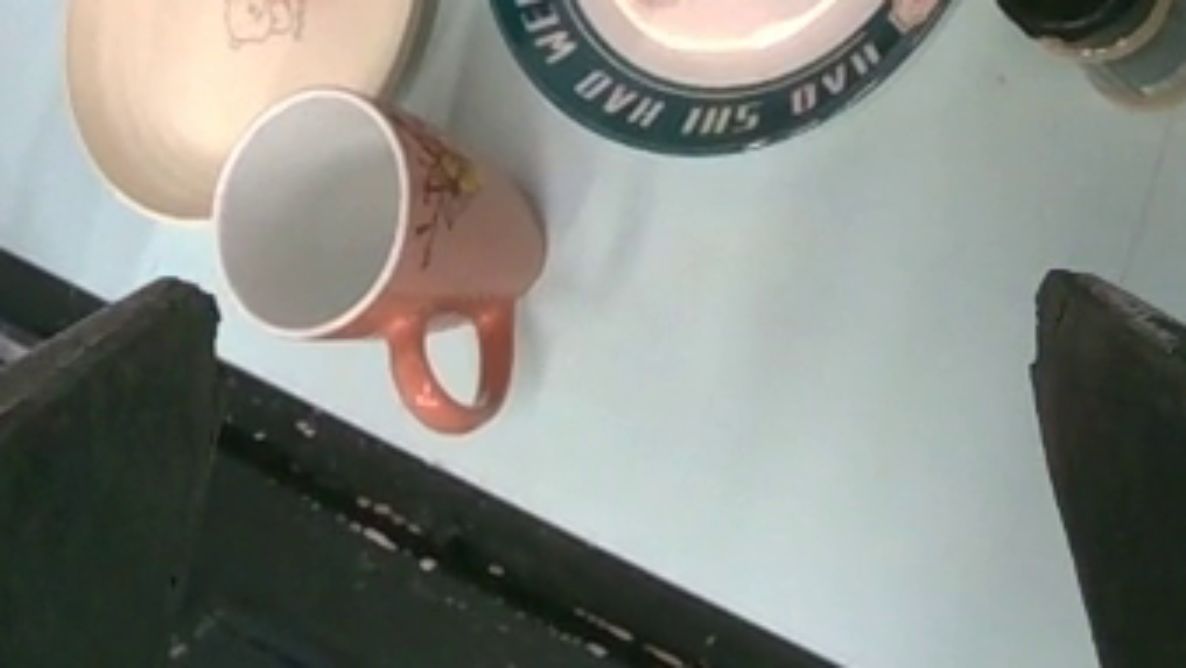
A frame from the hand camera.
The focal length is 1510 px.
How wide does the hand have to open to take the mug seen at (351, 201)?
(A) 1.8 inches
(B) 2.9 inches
(B) 2.9 inches
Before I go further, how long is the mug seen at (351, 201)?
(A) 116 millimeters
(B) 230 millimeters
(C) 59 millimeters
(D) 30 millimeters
(A) 116 millimeters
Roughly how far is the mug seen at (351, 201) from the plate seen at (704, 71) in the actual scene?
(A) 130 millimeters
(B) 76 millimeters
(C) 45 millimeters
(A) 130 millimeters
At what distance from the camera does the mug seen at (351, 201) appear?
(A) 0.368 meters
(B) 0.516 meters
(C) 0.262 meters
(B) 0.516 meters
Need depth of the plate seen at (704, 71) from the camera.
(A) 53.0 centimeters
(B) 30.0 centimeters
(A) 53.0 centimeters
